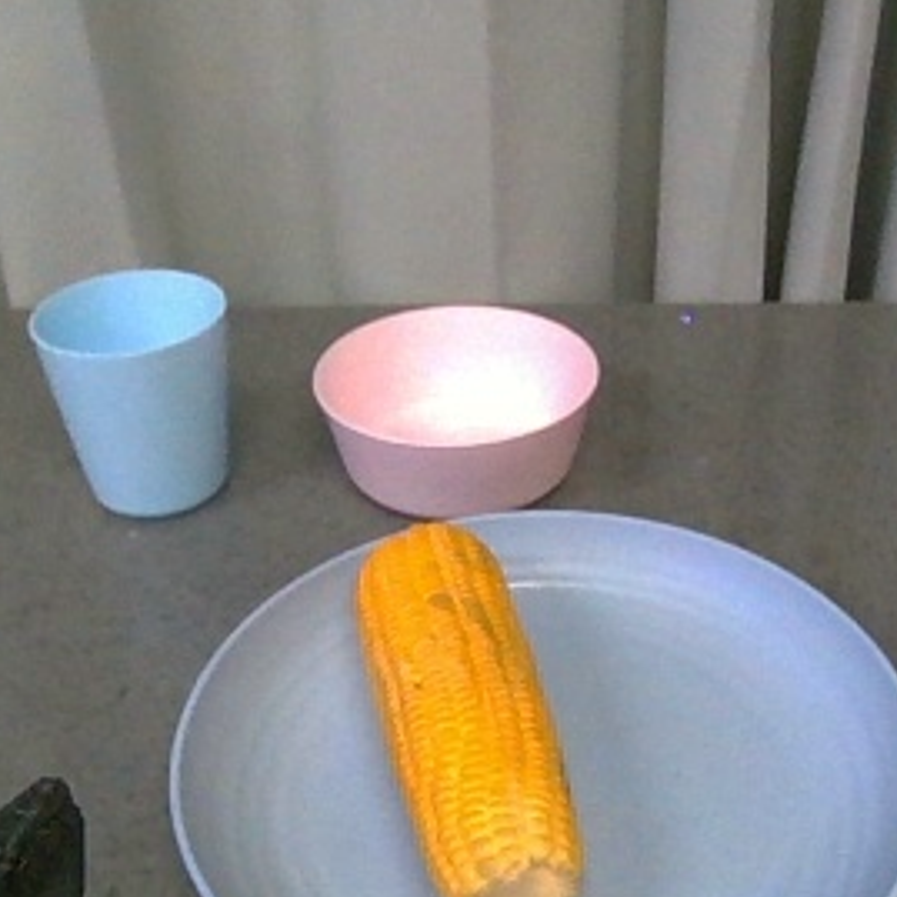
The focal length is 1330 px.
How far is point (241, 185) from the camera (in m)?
0.703
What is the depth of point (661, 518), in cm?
53.7
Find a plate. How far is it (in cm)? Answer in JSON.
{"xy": [741, 738], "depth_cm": 42.4}
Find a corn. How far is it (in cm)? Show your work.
Pixel: (461, 698)
Edge pixels: (390, 754), (547, 709)
Span in the image = √((547 − 390)² + (754 − 709)²) = 163 px
True span ≈ 4.6 cm
Distance from the camera = focal length × true span ÷ span in the image = 1330 × 4.6 ÷ 163 = 37.5 cm
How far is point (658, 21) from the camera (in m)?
0.648
